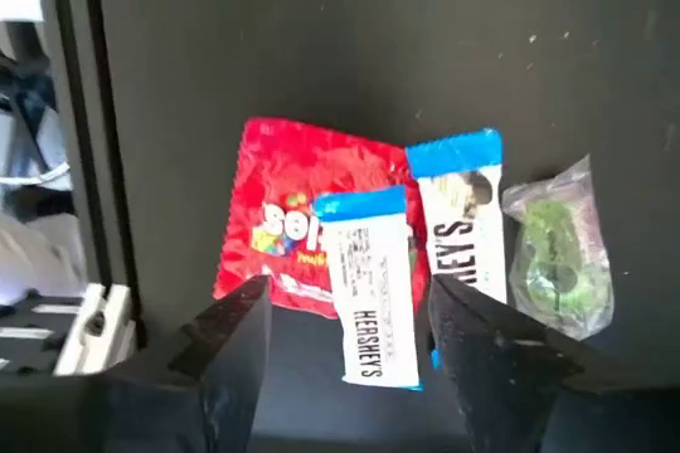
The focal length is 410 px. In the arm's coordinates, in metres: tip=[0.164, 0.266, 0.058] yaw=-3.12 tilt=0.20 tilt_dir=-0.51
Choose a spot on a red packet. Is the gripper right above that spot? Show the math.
Red packet: at (299, 233)
Going straight down, the gripper lands at: (366, 243)
Gap right in the image ≈ -0.026 m
Gap up in the image ≈ 0.002 m
Image right, in the arm's axes = (cos(yaw), sin(yaw)) = (cos(-3.12), sin(-3.12)) = (-1.000, -0.022)
Image up, in the arm's axes = (-sin(yaw), cos(yaw)) = (0.022, -1.000)
Move = gap right * image right + gap up * image up = -0.026 * (-1.000, -0.022) + 0.002 * (0.022, -1.000) = (0.026, -0.001) m
New position = tip + move = (0.164, 0.266) + (0.026, -0.001) = (0.190, 0.265) m
Distance to move = sqrt(0.026^2 + (-0.001)^2) = 0.026 m
Lined up (within 0.02 m)? 0.026 >= 0.02, so no
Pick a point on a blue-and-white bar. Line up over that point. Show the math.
Blue-and-white bar: at (377, 283)
Going straight down, the gripper lands at: (366, 243)
Gap right in the image ≈ 0.005 m
Gap up in the image ≈ -0.016 m
Image right, in the arm's axes = (cos(yaw), sin(yaw)) = (cos(-3.12), sin(-3.12)) = (-1.000, -0.022)
Image up, in the arm's axes = (-sin(yaw), cos(yaw)) = (0.022, -1.000)
Move = gap right * image right + gap up * image up = 0.005 * (-1.000, -0.022) + (-0.016) * (0.022, -1.000) = (-0.005, 0.016) m
New position = tip + move = (0.164, 0.266) + (-0.005, 0.016) = (0.159, 0.282) m
Distance to move = sqrt((-0.005)^2 + 0.016^2) = 0.017 m
Lined up before the move (within 0.02 m)? 0.017 < 0.02, so yes
